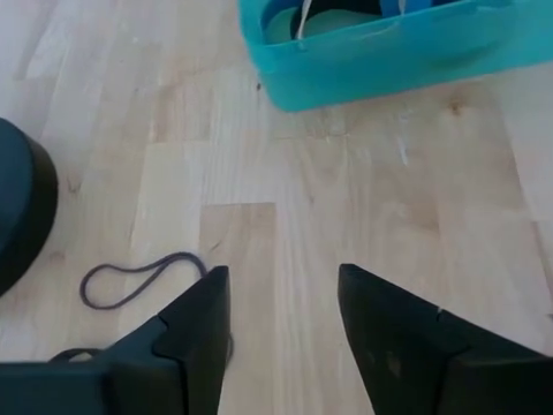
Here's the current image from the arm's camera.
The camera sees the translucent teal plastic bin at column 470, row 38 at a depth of 213 millimeters.
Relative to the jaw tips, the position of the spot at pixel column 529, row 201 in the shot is higher.
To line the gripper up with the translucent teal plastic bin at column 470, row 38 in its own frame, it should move 118 millimeters right and 76 millimeters up.
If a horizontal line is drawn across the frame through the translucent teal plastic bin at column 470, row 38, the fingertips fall below it.
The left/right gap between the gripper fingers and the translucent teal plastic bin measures 118 millimeters right.
